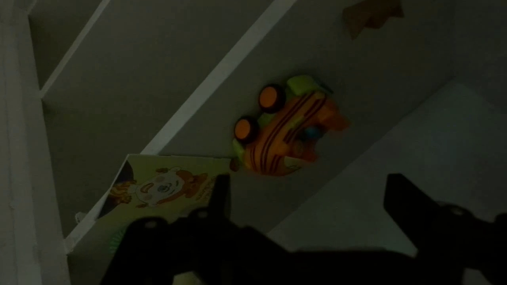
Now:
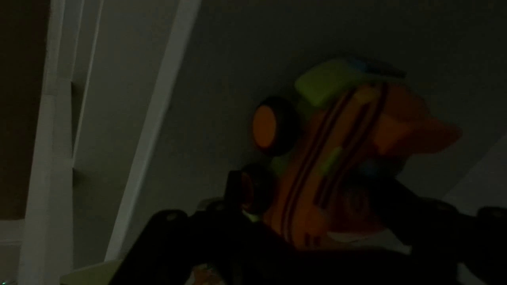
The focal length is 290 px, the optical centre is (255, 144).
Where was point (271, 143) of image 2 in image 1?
[269, 108]
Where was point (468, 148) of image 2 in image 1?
[346, 151]
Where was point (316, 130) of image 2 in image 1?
[290, 107]
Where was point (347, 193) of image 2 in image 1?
[296, 141]
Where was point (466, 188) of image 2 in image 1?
[339, 179]
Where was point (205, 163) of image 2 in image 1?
[227, 112]
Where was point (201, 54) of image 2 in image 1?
[253, 58]
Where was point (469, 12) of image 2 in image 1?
[361, 73]
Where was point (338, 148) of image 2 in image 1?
[299, 117]
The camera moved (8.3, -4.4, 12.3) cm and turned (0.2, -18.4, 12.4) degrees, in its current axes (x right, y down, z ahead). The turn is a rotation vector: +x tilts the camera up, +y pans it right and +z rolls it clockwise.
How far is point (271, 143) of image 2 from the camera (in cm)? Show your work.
Same point in image 1: (269, 108)
Lens distortion: small
Without the rotation = (269, 108) rotated by (-0.2, 18.4, -12.4) degrees = (358, 94)
Disparity in x = 358 - 271 = 87 px
Pixels from centre = 358 - 255 = 103 px
Depth = (focal length * move right - pixels from centre * move ahead) / disparity = (290 * 8.3 - 103 * 12.3) / 87 = (2407 - 1266.9) / 87 = 1140.1 / 87 = 13.1 cm
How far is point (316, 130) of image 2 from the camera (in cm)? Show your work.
Same point in image 1: (290, 107)
Lens distortion: small
Without the rotation = (290, 107) rotated by (-0.2, 18.4, -12.4) degrees = (381, 87)
Disparity in x = 381 - 316 = 65 px
Pixels from centre = 381 - 255 = 126 px
Depth = (focal length * move right - pixels from centre * move ahead) / disparity = (290 * 8.3 - 126 * 12.3) / 65 = (2407 - 1549.8) / 65 = 857.2 / 65 = 13.2 cm
